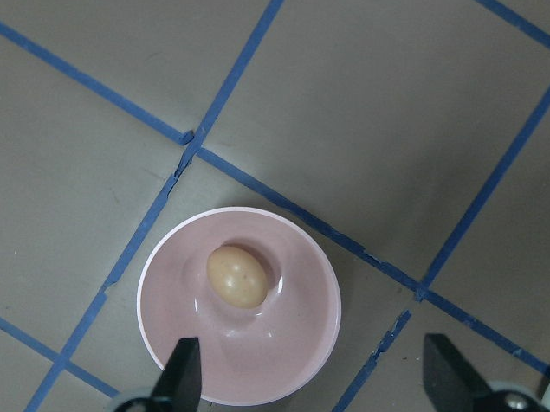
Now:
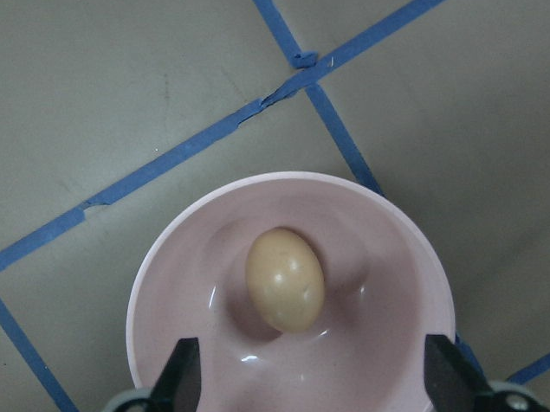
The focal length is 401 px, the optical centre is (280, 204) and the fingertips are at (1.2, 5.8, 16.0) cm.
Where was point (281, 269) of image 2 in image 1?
[229, 272]
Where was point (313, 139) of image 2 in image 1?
[217, 182]
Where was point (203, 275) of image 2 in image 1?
[188, 296]
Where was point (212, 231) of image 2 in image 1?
[180, 267]
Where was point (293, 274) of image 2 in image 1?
[237, 272]
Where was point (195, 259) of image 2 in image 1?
[178, 289]
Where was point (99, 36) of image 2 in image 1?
[61, 185]
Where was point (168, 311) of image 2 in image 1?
[173, 327]
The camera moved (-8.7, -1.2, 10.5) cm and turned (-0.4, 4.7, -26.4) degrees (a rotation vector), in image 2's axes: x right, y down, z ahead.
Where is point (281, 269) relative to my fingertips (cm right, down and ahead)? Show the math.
In image 1: (229, 272)
Lens distortion: small
With the camera's turn undone = (229, 272) rotated by (0.4, -4.7, 26.4) degrees = (172, 233)
Shift in x = 172 − 281 = -109 px
Pixels from centre = 172 − 280 = -108 px
Depth = (focal length × move right − pixels from centre × move ahead) ÷ shift = (401 × (-8.7) − (-108) × 10.5) ÷ (-109) = (-3488.7 − (-1134)) ÷ (-109) = -2354.7 ÷ (-109) = 21.6 cm
Right of the camera = (x − centre x) × depth ÷ focal length = (281 − 280) × 21.6 ÷ 401 = 0.1 cm
Down from the camera = (y − centre y) × depth ÷ focal length = (269 − 204) × 21.6 ÷ 401 = 3.5 cm
Offset = (right, down, depth) − fingertips = (0.1, 3.5, 21.6) − (1.2, 5.8, 16.0) = (-1.1, -2.3, 5.6) cm
Between the fingers? no
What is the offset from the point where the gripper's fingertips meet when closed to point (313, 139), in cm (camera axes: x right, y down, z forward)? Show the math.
In image 1: (217, 182)
Lens distortion: small
With the camera's turn undone = (217, 182) rotated by (0.4, -4.7, 26.4) degrees = (201, 145)
Shift in x = 201 − 313 = -112 px
Pixels from centre = 201 − 280 = -79 px
Depth = (focal length × move right − pixels from centre × move ahead) ÷ shift = (401 × (-8.7) − (-79) × 10.5) ÷ (-112) = (-3488.7 − (-829.5)) ÷ (-112) = -2659.2 ÷ (-112) = 23.7 cm
Right of the camera = (x − centre x) × depth ÷ focal length = (313 − 280) × 23.7 ÷ 401 = 2.0 cm
Down from the camera = (y − centre y) × depth ÷ focal length = (139 − 204) × 23.7 ÷ 401 = -3.8 cm
Offset = (right, down, depth) − fingertips = (2.0, -3.8, 23.7) − (1.2, 5.8, 16.0) = (0.8, -9.6, 7.7) cm
Between the fingers? no
